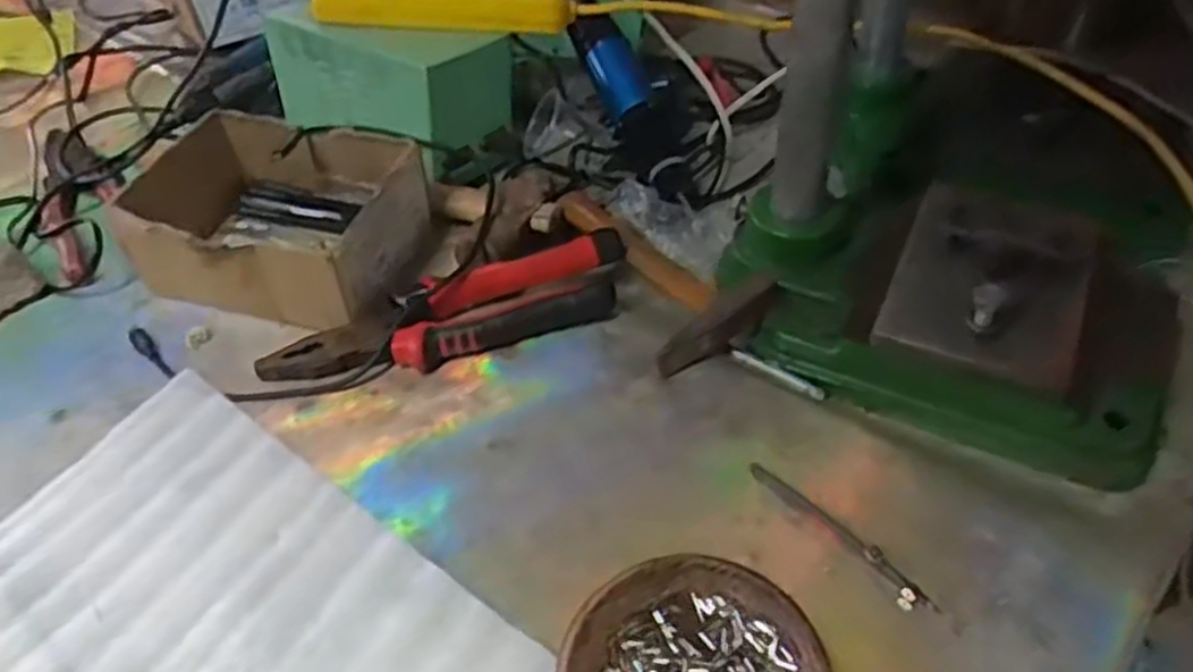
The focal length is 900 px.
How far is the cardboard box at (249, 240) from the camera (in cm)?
58.3
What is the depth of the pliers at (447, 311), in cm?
54.0
